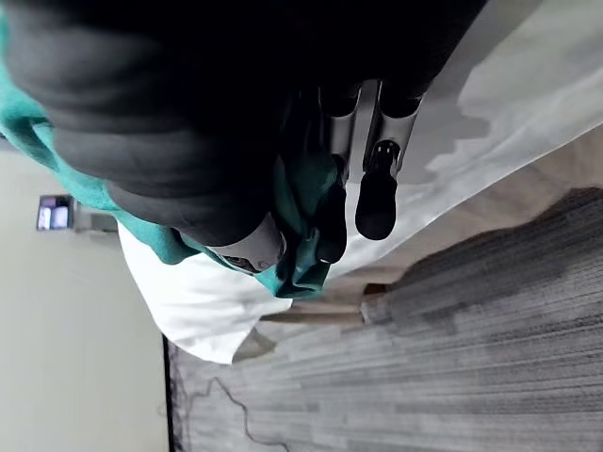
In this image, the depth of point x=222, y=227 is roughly sixty-three millimetres.
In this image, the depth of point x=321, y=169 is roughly ninety-one millimetres.
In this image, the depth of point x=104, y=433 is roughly one thousand eight hundred sixteen millimetres.
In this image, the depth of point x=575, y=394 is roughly four hundred sixty-eight millimetres.
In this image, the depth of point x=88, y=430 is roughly one thousand seven hundred sixty-four millimetres.
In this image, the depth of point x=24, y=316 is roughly one thousand six hundred eighty-nine millimetres.
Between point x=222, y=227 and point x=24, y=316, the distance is two thousand three hundred thirty-one millimetres.
